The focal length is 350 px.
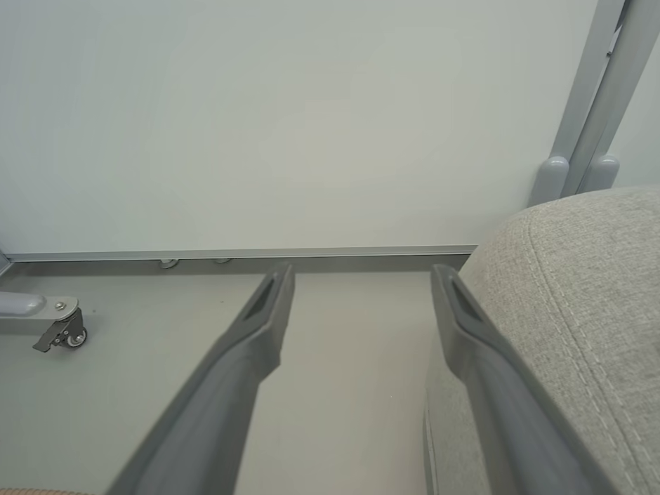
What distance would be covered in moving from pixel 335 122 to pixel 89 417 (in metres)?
0.528

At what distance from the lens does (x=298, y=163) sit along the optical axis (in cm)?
48.9

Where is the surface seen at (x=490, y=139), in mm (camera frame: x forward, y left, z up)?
(443, -213, 143)

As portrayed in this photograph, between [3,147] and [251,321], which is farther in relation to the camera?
[3,147]

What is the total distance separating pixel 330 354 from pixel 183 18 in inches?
18.44

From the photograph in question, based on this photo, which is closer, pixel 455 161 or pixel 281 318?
pixel 281 318

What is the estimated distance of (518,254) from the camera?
208mm

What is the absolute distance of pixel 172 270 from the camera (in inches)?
27.66

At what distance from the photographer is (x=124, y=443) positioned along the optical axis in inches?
17.92

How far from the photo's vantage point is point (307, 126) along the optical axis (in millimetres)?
453

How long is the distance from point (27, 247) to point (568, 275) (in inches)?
32.58

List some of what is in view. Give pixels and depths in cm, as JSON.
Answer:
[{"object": "wheeled grey frame leg", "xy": [5, 307], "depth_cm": 54.4}]

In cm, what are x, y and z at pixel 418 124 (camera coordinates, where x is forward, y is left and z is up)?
(43.9, -11.4, 15.9)

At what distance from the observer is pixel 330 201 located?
526mm

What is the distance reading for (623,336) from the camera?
138 mm

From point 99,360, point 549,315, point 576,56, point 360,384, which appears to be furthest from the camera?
point 99,360

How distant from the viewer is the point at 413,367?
0.489 m

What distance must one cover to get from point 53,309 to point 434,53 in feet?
2.164
